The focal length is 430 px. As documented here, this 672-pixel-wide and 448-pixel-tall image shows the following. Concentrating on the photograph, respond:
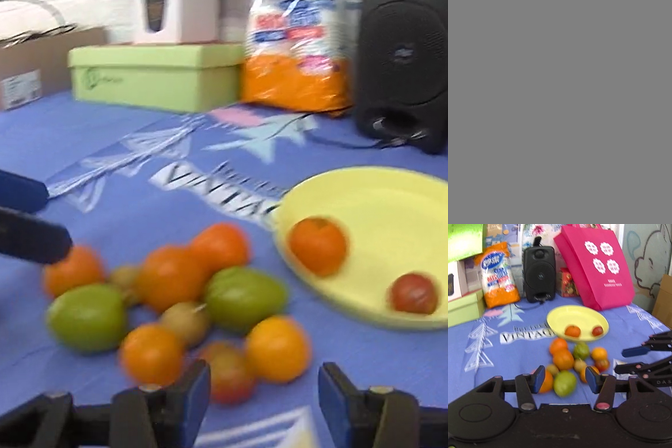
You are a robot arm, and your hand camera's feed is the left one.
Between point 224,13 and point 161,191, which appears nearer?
point 161,191

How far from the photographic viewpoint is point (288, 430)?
174 millimetres

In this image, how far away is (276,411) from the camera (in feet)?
0.606

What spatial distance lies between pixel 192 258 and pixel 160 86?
0.395 meters

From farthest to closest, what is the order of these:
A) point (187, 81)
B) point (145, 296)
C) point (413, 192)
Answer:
point (187, 81), point (413, 192), point (145, 296)

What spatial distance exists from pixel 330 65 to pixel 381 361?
0.416m

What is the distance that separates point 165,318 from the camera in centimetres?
22.7

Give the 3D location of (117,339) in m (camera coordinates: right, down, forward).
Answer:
(-0.059, 0.061, 0.222)

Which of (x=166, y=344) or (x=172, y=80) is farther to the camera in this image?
(x=172, y=80)

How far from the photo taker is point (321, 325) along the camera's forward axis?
0.785 feet

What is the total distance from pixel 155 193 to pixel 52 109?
0.385m

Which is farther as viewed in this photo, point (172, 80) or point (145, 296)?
point (172, 80)

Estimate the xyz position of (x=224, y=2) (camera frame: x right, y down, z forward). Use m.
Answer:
(-0.006, -0.366, 0.638)

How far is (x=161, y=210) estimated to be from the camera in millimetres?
357

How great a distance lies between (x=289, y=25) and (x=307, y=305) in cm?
41.1

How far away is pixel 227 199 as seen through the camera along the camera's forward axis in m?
0.372

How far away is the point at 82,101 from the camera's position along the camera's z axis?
2.212 ft

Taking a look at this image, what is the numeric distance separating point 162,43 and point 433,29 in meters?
0.378

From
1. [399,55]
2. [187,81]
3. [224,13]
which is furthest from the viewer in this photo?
[224,13]

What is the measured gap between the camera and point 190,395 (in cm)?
10.5

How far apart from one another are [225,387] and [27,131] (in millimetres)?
525

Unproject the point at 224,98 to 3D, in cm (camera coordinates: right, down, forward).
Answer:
(-0.2, -17.6, 58.5)

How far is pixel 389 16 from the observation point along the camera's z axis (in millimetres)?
404
